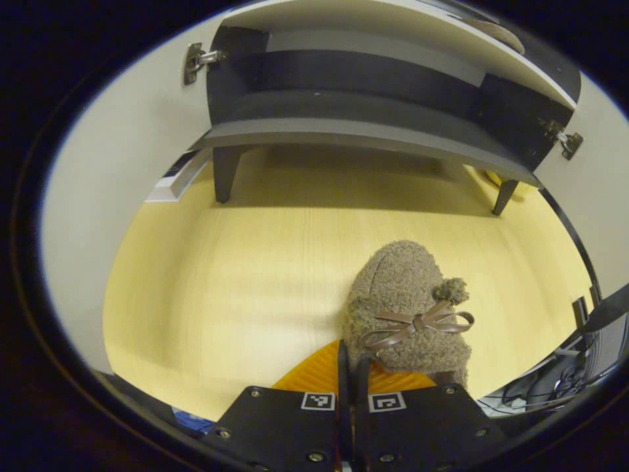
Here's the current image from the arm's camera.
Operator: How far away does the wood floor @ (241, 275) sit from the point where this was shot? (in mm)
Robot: approx. 209 mm
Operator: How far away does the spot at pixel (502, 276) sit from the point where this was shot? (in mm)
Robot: approx. 196 mm
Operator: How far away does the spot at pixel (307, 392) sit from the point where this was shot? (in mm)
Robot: approx. 70 mm
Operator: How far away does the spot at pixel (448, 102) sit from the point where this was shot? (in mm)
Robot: approx. 295 mm
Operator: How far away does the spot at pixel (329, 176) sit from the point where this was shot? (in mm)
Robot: approx. 307 mm
